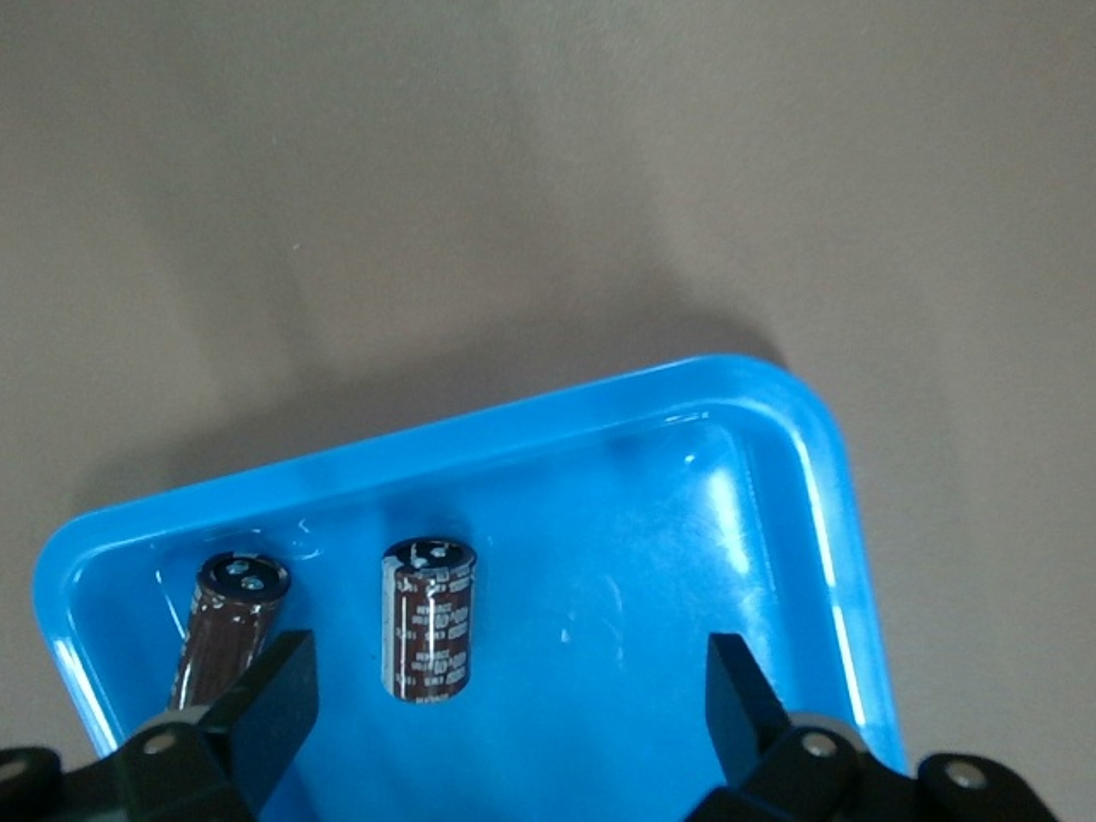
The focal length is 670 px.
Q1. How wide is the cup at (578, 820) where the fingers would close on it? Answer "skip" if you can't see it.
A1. skip

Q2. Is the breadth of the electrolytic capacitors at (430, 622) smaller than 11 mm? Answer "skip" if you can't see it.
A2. No.

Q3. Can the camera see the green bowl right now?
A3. No.

